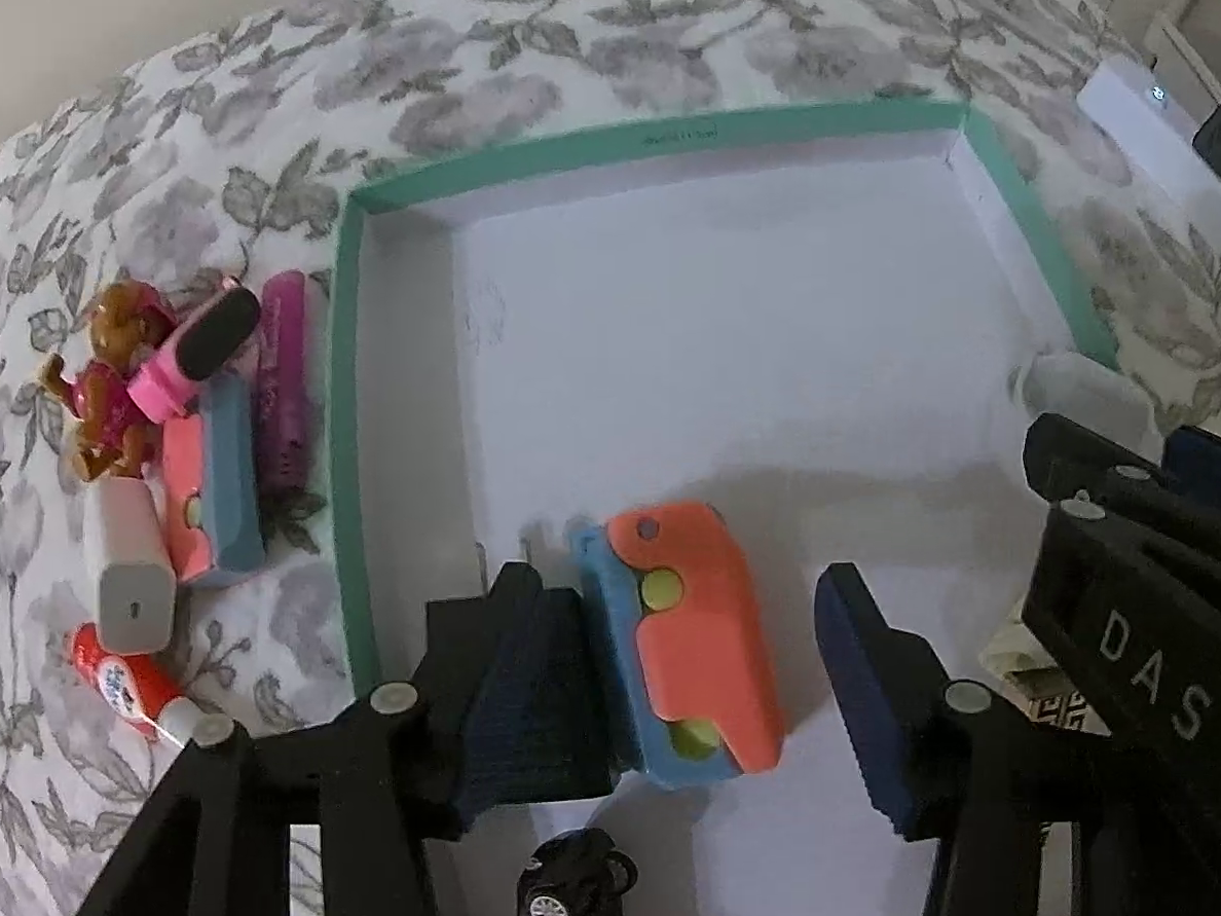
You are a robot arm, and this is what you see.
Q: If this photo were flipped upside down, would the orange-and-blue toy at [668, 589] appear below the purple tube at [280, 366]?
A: no
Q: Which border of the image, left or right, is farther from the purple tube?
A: right
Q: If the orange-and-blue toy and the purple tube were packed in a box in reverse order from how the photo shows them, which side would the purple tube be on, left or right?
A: right
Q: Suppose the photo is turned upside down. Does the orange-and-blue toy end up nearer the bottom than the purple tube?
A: no
